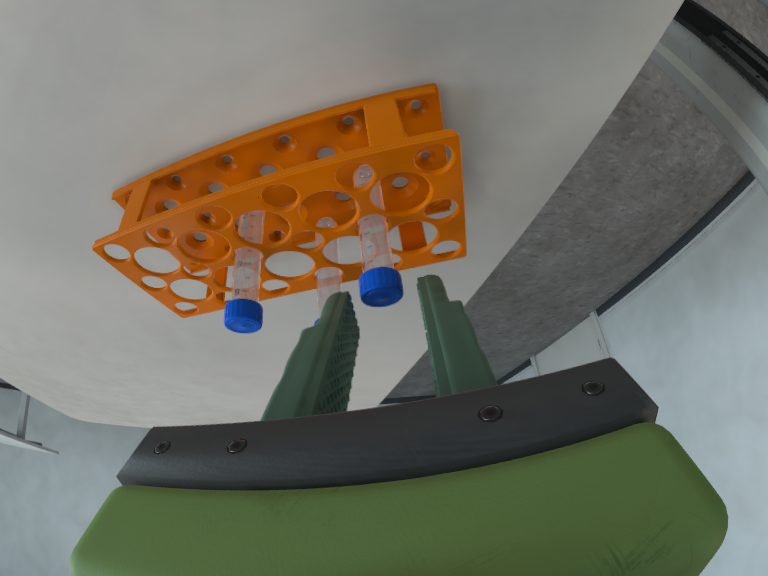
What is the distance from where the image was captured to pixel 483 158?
22.2 centimetres

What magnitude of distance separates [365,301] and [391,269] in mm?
19

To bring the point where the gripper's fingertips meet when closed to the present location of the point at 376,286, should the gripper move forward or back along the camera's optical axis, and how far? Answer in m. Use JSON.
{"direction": "back", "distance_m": 0.019}

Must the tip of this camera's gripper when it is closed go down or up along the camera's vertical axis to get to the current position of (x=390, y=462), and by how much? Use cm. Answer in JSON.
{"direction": "down", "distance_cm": 2.0}

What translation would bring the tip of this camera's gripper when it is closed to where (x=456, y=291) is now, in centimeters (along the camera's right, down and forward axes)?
(6.9, -0.6, 18.1)

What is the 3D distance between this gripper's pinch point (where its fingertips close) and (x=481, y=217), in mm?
127

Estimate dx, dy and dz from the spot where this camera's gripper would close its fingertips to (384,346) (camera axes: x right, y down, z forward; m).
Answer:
(-0.001, 0.063, 0.283)

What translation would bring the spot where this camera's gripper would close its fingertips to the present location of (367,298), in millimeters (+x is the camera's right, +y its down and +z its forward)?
(-9, -4, -12)

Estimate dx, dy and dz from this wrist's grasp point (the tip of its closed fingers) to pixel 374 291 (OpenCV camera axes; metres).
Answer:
(-0.006, -0.007, -0.017)

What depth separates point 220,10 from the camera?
123 millimetres

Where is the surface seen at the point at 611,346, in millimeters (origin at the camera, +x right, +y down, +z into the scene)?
(1581, 407, 2315)

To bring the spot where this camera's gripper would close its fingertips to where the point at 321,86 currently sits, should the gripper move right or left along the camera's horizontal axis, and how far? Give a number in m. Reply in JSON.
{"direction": "left", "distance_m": 0.032}

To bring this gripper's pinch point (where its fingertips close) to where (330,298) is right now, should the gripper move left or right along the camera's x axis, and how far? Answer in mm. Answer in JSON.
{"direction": "left", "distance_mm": 27}

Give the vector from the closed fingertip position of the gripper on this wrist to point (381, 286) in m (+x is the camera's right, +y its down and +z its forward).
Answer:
(-0.003, -0.010, -0.019)

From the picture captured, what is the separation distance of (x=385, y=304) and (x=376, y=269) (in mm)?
19

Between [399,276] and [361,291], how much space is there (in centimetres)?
1.9

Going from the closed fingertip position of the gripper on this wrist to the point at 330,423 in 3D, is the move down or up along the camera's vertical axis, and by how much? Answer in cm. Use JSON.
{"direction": "down", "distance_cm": 1.8}

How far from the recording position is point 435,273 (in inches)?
13.12

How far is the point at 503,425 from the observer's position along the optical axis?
61 millimetres

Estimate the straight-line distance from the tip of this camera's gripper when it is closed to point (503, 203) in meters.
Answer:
0.132
